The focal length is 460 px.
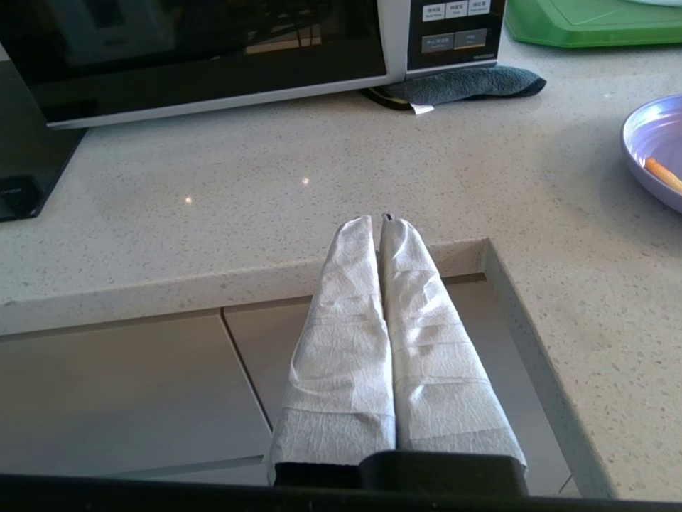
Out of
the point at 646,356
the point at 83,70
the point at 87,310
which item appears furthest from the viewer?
the point at 83,70

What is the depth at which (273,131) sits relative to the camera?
45.8cm

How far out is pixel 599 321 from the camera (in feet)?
0.925

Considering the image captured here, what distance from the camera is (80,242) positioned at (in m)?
0.382

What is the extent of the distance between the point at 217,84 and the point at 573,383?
0.411 meters

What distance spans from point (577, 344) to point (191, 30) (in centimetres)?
41.5

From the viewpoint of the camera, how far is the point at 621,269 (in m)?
0.308

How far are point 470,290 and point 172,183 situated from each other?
281mm

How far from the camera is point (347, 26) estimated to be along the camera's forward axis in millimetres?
437

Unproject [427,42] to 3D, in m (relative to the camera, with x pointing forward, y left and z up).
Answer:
(0.457, -0.085, 0.213)

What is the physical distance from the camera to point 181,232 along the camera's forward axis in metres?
0.374

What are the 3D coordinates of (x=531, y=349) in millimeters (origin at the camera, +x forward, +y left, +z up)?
(284, -117, -57)

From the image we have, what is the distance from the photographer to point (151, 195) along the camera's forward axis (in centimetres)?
41.2

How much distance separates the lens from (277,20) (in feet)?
1.405

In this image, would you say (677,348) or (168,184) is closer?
(677,348)

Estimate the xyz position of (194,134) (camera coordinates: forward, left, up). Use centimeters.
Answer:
(47.4, 15.4, 12.7)

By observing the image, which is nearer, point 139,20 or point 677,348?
point 677,348

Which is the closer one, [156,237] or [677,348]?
[677,348]

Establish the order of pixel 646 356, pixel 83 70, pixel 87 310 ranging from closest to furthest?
pixel 646 356 → pixel 87 310 → pixel 83 70

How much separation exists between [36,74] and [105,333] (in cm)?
27.9

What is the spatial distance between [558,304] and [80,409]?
0.427 metres

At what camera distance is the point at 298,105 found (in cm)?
48.6

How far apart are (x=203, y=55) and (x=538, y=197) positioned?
0.335 meters
